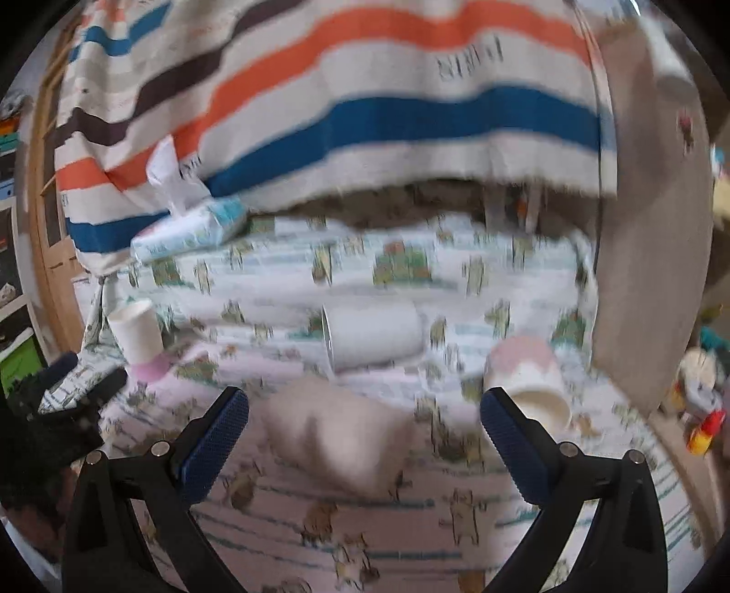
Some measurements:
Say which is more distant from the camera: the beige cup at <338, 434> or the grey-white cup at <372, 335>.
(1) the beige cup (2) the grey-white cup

2

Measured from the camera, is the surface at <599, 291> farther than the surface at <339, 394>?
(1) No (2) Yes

2

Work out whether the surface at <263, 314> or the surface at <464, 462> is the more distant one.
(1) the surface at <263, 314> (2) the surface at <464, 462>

1

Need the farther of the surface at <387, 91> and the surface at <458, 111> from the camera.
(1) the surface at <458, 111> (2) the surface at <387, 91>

1

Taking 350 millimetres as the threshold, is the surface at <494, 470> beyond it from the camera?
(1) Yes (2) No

2

